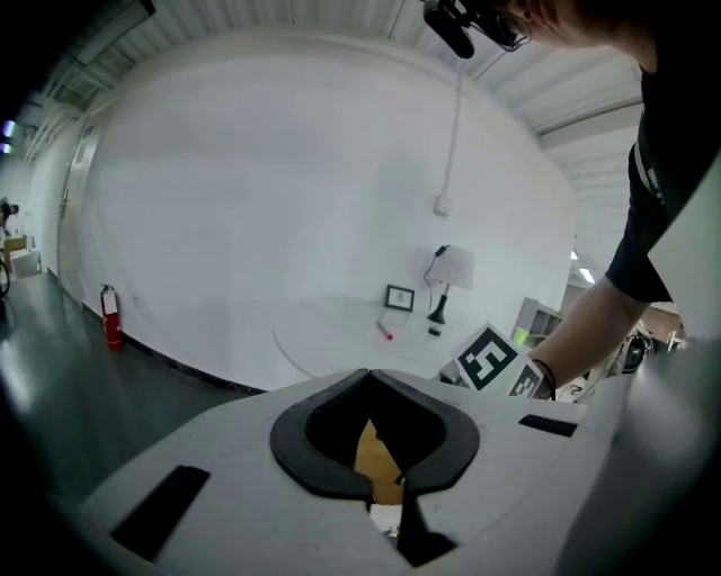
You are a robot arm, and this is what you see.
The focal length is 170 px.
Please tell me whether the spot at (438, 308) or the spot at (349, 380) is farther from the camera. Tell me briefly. The spot at (438, 308) is farther.
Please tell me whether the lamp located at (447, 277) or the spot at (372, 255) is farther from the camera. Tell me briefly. The spot at (372, 255) is farther.
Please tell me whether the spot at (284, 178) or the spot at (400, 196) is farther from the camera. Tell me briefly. The spot at (400, 196) is farther.
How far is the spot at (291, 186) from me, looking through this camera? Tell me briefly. Somewhere near 68.1 centimeters.
